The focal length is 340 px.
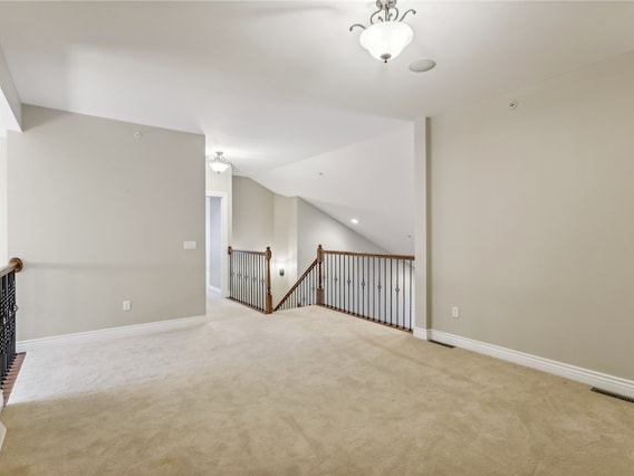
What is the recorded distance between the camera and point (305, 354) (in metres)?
3.59

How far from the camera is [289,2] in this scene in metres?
2.08

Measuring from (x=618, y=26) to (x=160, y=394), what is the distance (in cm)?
421

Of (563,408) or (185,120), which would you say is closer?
(563,408)

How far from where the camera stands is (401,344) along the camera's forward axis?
3864 mm

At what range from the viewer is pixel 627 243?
2.57m

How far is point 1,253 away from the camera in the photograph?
12.5ft

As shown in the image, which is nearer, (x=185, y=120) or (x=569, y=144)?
(x=569, y=144)

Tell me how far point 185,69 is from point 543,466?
3698 mm

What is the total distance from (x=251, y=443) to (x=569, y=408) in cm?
222

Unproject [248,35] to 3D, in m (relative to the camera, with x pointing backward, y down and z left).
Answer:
(-2.42, -1.41, 0.47)

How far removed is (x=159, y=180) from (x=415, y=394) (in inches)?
155

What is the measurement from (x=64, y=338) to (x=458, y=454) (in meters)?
4.17

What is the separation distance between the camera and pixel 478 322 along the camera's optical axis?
11.8 feet

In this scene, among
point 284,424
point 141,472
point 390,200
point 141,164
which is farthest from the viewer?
point 390,200

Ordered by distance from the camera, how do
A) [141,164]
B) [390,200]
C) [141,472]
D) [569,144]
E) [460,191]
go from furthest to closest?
[390,200] > [141,164] > [460,191] > [569,144] > [141,472]

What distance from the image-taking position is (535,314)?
313 cm

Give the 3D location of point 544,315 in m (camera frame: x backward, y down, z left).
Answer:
(-3.06, 0.71, -2.07)

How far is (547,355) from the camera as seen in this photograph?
3040 mm

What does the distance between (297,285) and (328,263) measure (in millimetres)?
2002

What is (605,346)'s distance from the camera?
2.70 meters

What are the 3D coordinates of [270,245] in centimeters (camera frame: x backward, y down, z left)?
(-873, 18, 115)

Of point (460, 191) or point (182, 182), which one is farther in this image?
point (182, 182)
